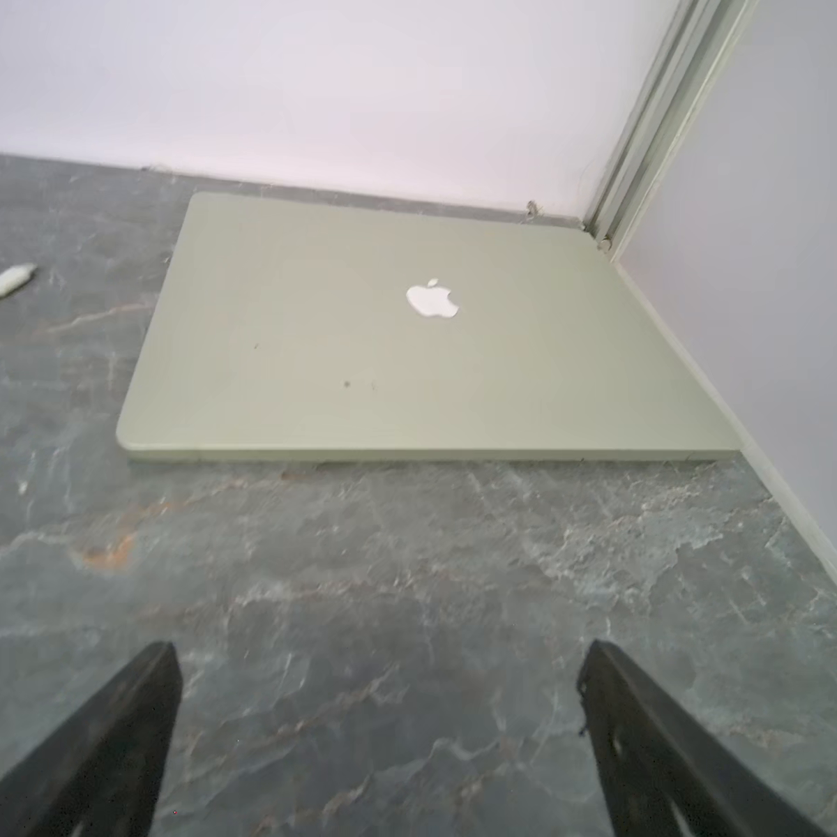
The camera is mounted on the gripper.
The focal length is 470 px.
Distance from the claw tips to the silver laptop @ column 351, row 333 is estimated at 18.4 cm.
